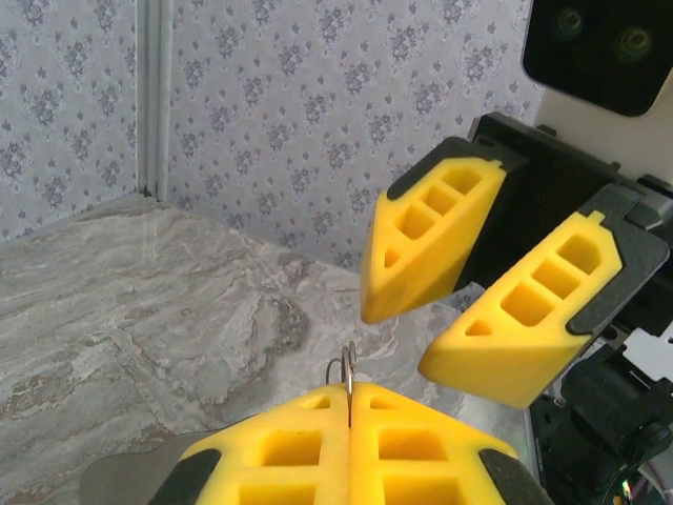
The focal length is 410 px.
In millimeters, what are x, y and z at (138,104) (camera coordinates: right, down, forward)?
(-371, -271, 747)

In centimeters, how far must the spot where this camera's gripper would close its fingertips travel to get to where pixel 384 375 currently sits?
43.6

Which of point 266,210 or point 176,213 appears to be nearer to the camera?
point 176,213

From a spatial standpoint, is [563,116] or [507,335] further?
[563,116]

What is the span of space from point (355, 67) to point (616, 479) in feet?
2.052

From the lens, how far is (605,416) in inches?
14.54

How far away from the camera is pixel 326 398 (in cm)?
8.2

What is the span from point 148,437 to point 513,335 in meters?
0.376

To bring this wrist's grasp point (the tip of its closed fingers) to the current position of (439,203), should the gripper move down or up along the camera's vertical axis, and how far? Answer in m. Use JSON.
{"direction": "up", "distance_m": 0.051}

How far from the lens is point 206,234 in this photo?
0.702 m

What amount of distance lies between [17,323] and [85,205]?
1.048 feet

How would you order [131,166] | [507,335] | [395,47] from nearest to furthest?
1. [507,335]
2. [395,47]
3. [131,166]

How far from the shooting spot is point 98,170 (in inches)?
27.96

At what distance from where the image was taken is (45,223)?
64.3cm

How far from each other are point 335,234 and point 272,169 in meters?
0.166

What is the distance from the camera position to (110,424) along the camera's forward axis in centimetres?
37.3

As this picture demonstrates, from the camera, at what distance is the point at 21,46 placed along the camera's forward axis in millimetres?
527

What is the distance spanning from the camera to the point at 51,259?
550mm

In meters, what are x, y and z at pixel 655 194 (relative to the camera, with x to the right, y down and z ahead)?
(0.095, -0.018, 0.124)

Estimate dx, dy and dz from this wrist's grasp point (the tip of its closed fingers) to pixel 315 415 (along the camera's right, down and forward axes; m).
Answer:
(-0.006, -0.006, -0.018)

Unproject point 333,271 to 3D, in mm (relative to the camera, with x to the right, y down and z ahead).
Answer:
(-13, 31, 690)

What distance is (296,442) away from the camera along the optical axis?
7.2cm

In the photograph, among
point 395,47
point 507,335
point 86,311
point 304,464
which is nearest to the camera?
point 304,464

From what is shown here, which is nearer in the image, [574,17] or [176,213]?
[574,17]

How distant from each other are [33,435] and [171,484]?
399 mm

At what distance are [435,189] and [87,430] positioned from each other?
0.388m

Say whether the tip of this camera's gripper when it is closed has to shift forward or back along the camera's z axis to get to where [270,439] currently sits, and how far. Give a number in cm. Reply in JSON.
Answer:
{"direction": "back", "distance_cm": 2.2}
